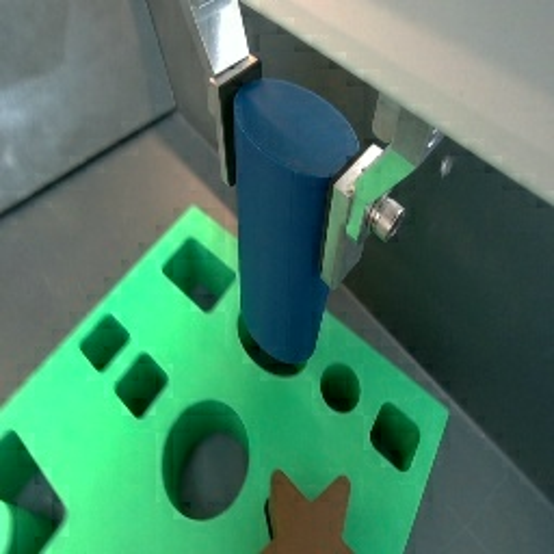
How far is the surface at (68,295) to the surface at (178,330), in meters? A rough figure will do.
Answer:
Roughly 0.14 meters
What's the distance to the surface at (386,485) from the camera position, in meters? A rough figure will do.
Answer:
Roughly 0.20 meters
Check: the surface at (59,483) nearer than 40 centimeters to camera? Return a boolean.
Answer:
True
